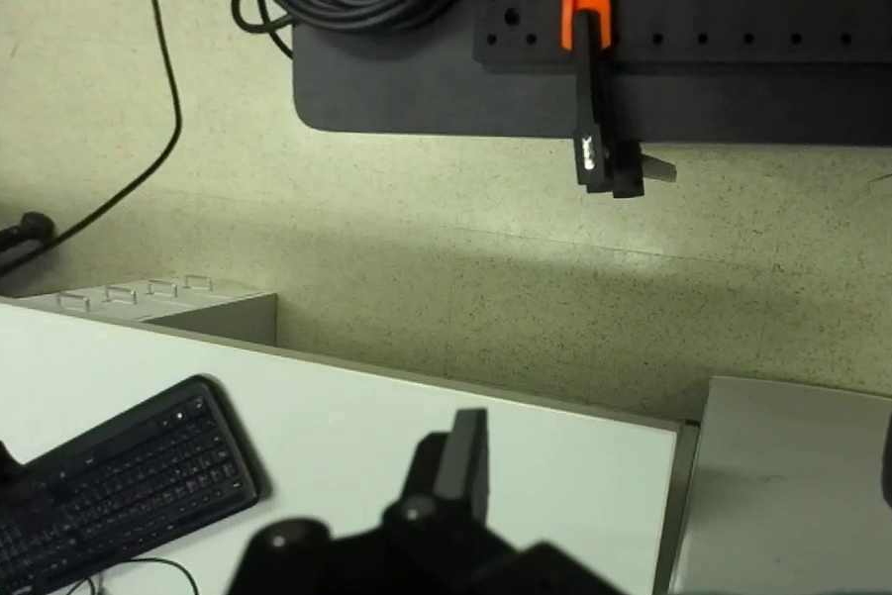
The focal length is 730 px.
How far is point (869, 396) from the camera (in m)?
1.34
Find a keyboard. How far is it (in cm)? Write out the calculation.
Location: (151, 476)
Edges: (81, 435), (137, 553)
Size in the image = √((137 − 81)² + (553 − 435)²) = 131 px
Real size ≈ 15.8 cm
Distance = focal length × real size / size in the image = 730 × 15.8 / 131 = 88.0 cm
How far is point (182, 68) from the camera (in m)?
1.61
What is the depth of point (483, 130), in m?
0.48
